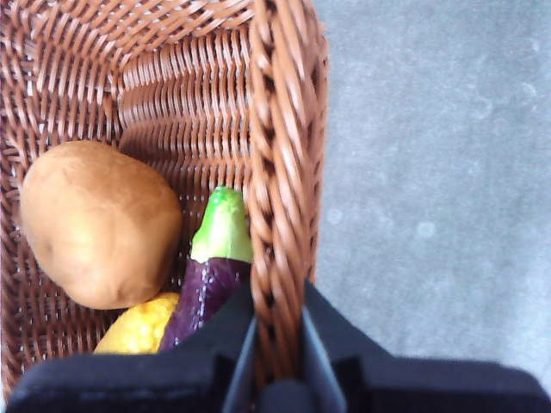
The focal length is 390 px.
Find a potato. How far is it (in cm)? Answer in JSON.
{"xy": [99, 224], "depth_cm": 16.4}
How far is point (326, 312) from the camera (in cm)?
9.9
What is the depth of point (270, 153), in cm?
10.4
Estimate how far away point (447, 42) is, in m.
0.264
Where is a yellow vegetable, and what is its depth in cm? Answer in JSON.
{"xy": [142, 330], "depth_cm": 17.2}
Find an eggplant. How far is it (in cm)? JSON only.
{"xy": [211, 279], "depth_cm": 14.1}
